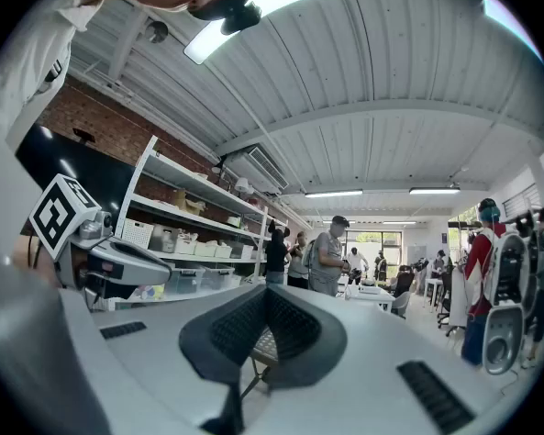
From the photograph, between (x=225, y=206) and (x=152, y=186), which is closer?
(x=152, y=186)

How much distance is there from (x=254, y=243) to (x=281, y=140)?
215.4 centimetres

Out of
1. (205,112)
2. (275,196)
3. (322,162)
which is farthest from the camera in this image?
(275,196)

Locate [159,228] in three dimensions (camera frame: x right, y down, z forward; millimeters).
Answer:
(-1015, 104, 1025)

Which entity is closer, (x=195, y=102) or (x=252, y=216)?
(x=195, y=102)

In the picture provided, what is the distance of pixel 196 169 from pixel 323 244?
6.966ft

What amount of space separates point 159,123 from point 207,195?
1.239 metres

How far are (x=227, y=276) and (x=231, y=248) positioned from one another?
1.256 ft

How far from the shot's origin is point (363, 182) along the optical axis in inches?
103.99

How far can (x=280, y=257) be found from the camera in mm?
2158

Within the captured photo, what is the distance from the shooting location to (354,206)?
13.339 ft

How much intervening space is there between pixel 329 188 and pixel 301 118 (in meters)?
1.923

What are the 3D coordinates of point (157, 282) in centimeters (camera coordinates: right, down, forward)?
(-14.5, 8.2, 13.4)

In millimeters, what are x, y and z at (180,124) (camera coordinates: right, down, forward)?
(-1453, -1494, 1694)

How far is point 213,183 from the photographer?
226.7cm

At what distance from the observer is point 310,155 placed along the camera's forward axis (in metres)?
2.270

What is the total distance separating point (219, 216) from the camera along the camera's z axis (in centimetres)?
233.1

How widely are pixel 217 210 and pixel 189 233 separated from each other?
0.916 metres

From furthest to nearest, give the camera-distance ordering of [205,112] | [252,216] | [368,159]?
1. [252,216]
2. [368,159]
3. [205,112]

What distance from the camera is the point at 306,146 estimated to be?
207.5cm

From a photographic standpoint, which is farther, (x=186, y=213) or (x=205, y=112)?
(x=205, y=112)

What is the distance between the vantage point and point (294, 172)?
247.5 cm

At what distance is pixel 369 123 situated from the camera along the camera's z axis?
136.2cm
